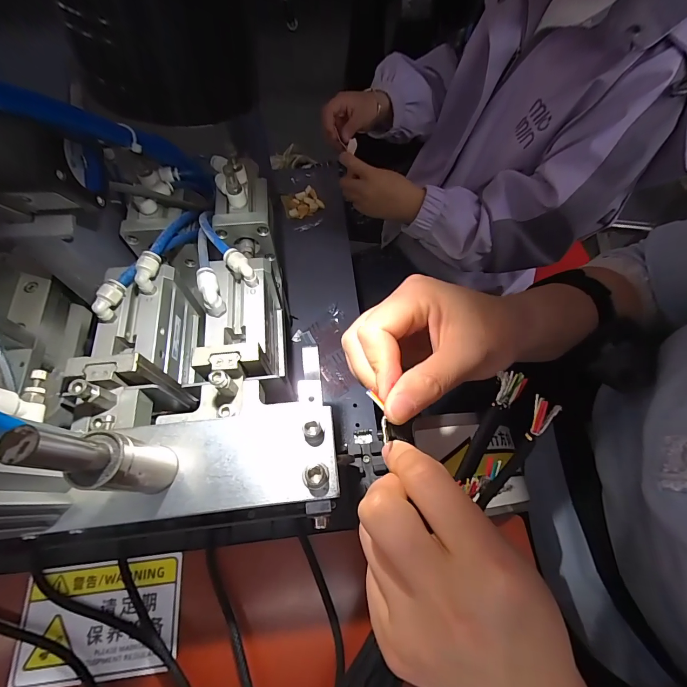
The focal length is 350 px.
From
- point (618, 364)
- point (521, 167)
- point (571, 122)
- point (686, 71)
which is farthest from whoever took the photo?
point (521, 167)

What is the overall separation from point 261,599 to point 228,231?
0.255 meters

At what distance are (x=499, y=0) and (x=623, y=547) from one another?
571 mm

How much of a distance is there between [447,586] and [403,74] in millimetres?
519

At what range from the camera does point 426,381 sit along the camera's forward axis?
164mm

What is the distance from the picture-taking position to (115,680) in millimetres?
180

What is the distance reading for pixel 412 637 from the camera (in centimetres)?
12.3

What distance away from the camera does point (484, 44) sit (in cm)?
42.4

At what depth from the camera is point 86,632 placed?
0.189m

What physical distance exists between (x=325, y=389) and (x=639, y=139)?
398 mm

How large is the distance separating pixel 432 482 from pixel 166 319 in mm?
206

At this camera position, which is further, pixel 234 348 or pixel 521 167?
pixel 521 167

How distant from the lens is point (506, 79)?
0.406 m

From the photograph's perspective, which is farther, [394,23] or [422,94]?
[394,23]

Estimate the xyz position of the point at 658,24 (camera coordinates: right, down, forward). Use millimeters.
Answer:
(270, -273, 298)

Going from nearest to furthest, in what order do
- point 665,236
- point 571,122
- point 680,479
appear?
1. point 680,479
2. point 665,236
3. point 571,122

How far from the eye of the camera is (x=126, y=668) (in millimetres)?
181

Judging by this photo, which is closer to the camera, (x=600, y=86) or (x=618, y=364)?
(x=618, y=364)

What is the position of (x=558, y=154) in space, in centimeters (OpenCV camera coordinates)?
(23.4, -20.6, 37.8)

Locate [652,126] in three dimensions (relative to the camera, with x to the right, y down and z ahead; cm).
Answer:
(29.3, -20.6, 33.0)

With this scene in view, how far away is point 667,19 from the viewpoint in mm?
297

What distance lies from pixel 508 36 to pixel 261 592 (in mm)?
571

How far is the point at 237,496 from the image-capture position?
0.478 feet
